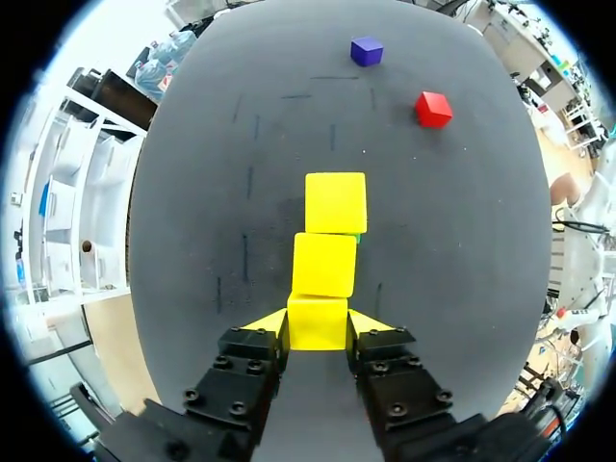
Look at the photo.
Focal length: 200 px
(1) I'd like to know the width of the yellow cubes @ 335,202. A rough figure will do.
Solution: Close to 0.03 m.
